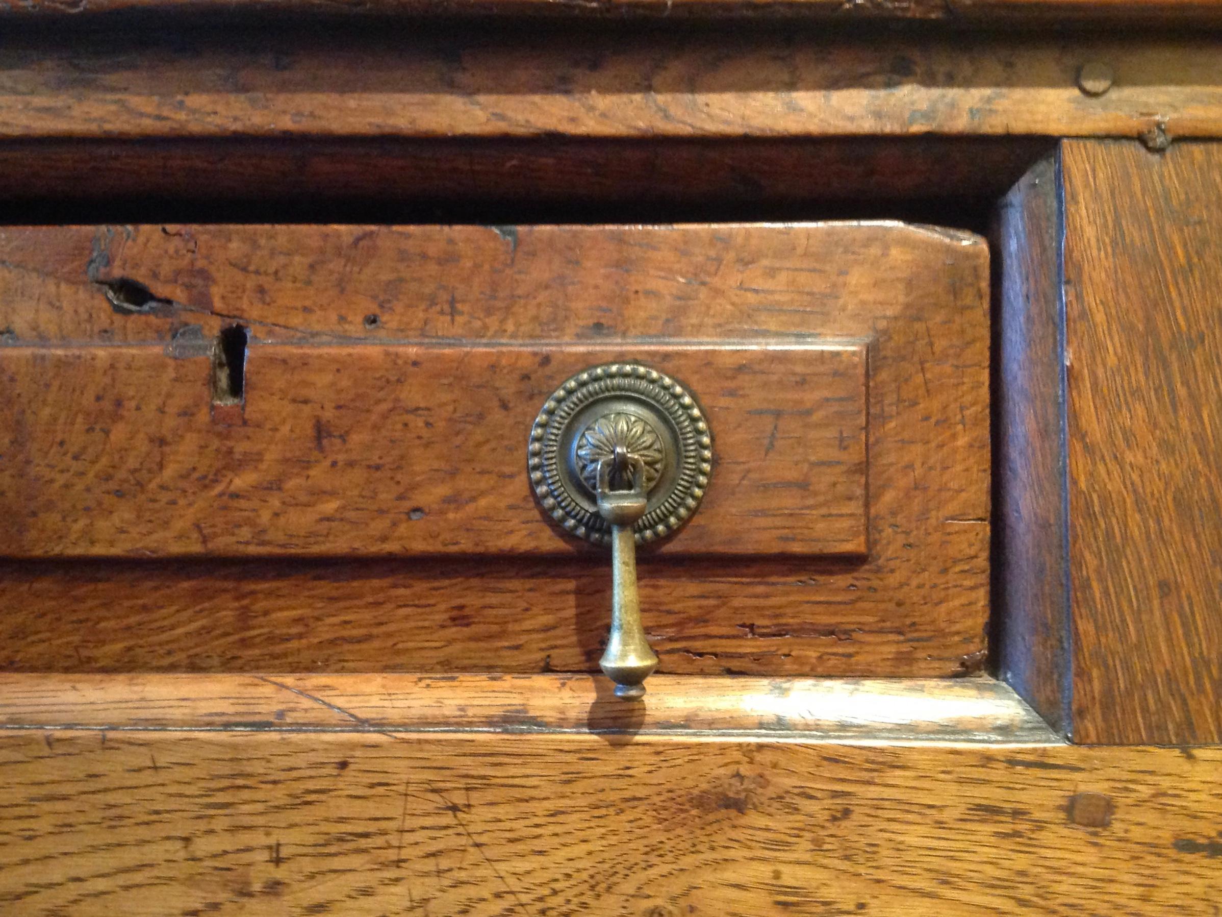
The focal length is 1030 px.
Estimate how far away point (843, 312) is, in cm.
24.5
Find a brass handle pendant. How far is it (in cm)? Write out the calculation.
Position in the image: (621, 483)
Edge pixels: (616, 363), (628, 696)
Size in the image = √((628 - 616)² + (696 - 363)²) = 333 px
Physical size ≈ 7.8 cm
Depth = focal length · physical size / size in the image = 1030 · 7.8 / 333 = 24.1 cm
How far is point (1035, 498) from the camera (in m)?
0.236
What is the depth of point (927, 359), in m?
0.245
